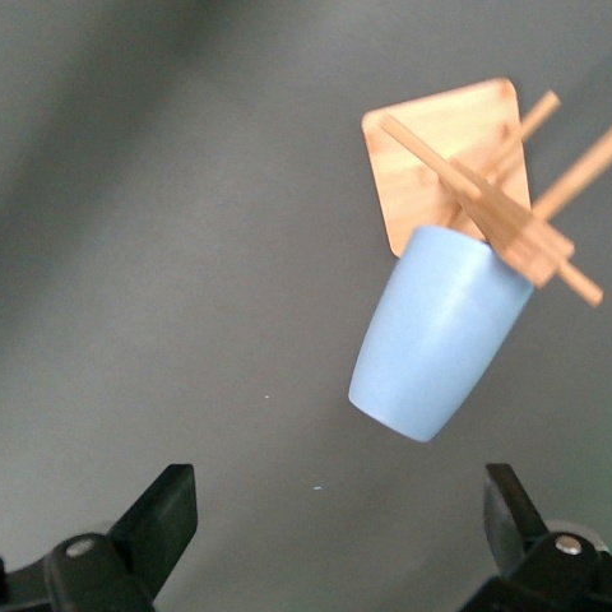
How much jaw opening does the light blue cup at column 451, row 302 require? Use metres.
0.069 metres

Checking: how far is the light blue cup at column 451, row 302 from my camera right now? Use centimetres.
25.2 centimetres

